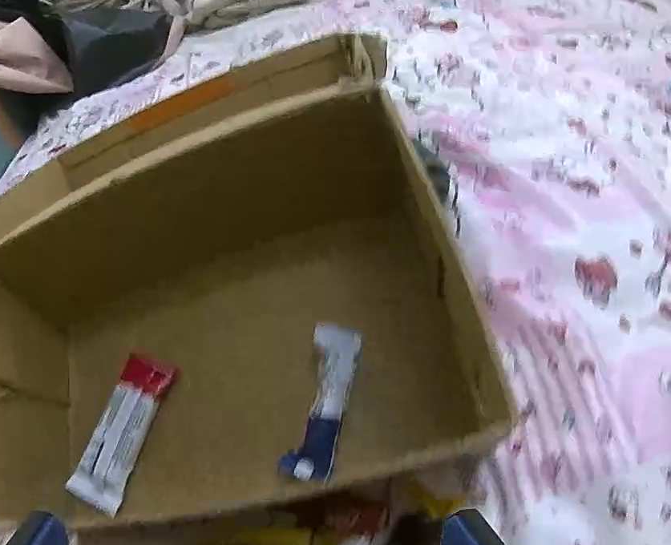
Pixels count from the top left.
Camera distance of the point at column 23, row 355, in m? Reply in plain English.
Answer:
The distance between the lens and the point at column 23, row 355 is 0.286m.
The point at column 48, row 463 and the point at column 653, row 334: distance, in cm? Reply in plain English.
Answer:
Taking depth into account, the point at column 48, row 463 and the point at column 653, row 334 are 39.0cm apart.
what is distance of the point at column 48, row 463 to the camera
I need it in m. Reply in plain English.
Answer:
From where the picture was taken, the point at column 48, row 463 is about 0.270m away.
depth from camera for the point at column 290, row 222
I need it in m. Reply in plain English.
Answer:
The point at column 290, row 222 appears at a camera distance of 0.326m.
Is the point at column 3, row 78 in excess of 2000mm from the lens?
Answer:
No
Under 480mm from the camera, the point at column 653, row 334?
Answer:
Yes
